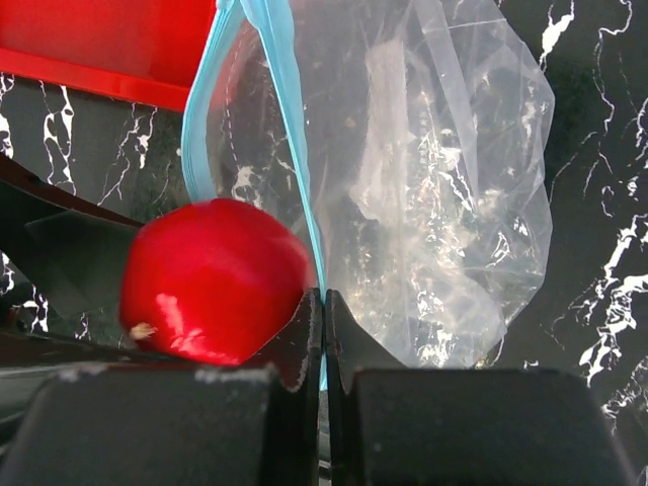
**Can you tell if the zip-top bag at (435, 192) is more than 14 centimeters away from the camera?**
Yes.

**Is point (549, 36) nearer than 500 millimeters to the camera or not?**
Yes.

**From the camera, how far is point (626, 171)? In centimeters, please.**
28.6 centimeters.

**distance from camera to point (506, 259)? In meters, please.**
0.305 meters.

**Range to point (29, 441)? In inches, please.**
1.2 inches.

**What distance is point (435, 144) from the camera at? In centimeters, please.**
29.5 centimeters.

